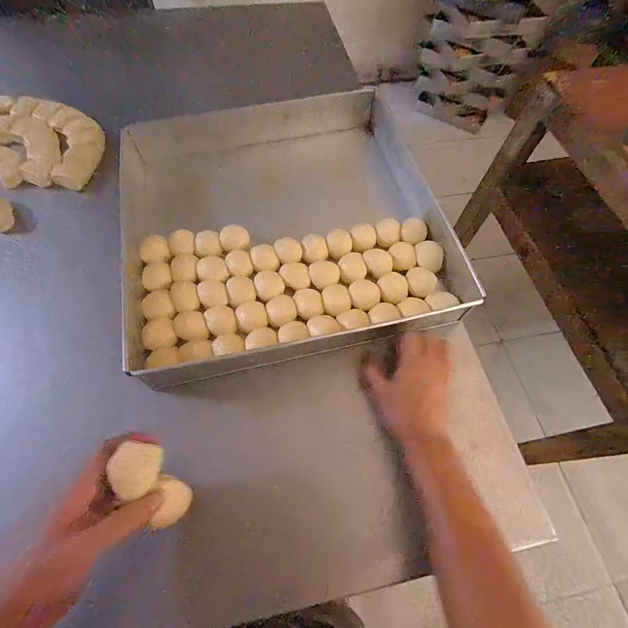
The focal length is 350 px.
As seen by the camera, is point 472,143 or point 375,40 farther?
point 472,143

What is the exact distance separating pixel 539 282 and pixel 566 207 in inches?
7.67

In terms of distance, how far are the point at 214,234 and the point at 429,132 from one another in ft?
6.484

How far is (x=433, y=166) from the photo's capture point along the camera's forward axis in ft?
6.988

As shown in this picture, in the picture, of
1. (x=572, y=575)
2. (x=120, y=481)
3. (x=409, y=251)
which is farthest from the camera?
(x=572, y=575)

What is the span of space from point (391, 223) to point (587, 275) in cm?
61.9

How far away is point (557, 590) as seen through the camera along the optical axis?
3.877 ft

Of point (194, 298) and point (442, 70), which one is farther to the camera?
point (442, 70)

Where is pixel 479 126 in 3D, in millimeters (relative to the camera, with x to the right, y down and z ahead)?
(933, -1061, 1969)

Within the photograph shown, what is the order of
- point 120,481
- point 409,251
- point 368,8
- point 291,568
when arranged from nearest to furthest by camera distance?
1. point 120,481
2. point 291,568
3. point 409,251
4. point 368,8

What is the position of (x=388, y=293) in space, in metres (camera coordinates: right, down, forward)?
(0.098, -0.027, 0.460)

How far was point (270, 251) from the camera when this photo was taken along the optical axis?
47.8 cm

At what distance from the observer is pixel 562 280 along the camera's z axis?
869 mm

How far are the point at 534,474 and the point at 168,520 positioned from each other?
141.3cm

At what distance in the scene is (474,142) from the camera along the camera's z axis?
79.27 inches

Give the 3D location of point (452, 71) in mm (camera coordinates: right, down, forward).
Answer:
(708, -1239, 1783)

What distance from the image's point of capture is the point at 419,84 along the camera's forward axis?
76.04 inches

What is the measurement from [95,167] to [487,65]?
195.6 centimetres

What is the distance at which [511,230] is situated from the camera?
0.981m

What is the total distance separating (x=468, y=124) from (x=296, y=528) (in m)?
2.224

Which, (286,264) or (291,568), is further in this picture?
(286,264)

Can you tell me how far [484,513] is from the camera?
320 millimetres

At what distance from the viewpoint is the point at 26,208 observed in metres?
0.503
